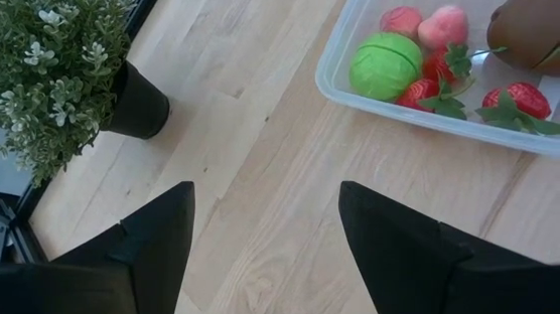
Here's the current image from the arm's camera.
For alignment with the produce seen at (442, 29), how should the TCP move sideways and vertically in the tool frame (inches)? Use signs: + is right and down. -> 5.3, -2.1
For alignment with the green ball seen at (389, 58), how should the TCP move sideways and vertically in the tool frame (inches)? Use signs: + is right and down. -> 3.8, -1.3
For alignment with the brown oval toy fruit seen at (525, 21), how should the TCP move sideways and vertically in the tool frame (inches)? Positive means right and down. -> 6.1, -2.3
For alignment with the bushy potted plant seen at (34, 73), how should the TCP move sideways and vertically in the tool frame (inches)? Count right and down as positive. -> -7.0, -0.7
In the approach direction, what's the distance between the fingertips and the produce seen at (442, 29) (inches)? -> 5.9
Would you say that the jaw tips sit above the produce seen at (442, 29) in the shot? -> no
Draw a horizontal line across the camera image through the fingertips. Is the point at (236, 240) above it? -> no
